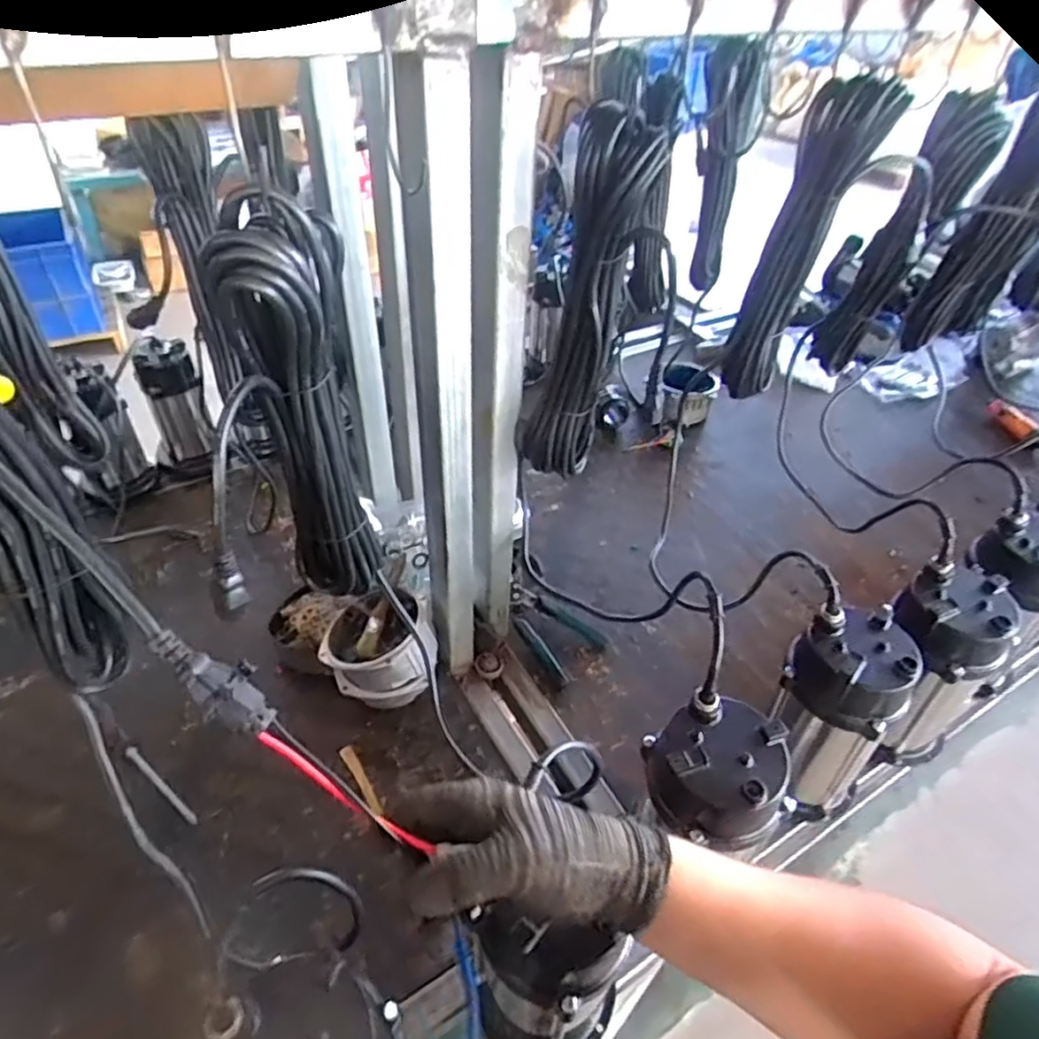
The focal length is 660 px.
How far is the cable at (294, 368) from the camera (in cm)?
50.6
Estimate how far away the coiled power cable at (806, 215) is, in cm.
74.0
